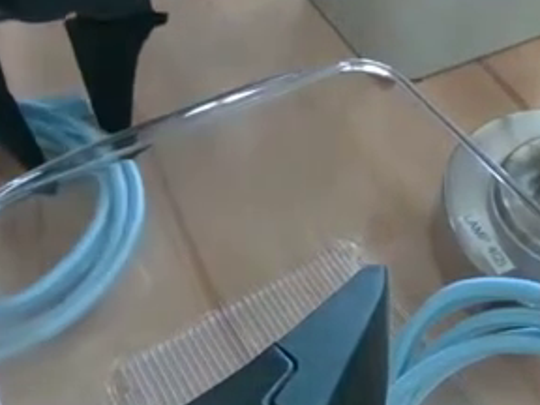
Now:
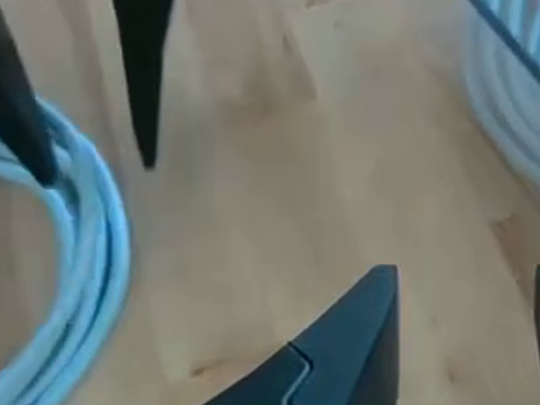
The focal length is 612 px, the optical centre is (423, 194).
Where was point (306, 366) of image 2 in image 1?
on the gripper
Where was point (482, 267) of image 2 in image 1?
out of view
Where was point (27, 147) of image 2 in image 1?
moved
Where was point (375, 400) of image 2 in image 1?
on the gripper
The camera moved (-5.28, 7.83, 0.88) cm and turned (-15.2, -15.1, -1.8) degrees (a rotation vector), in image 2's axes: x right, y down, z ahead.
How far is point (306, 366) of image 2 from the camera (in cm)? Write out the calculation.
In image 1: it moves with the camera, so can't triangulate
Depth by eye ≈ 6.8 cm
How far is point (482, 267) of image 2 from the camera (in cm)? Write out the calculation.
In image 1: out of view, so can't triangulate
Depth by eye ≈ 22.6 cm
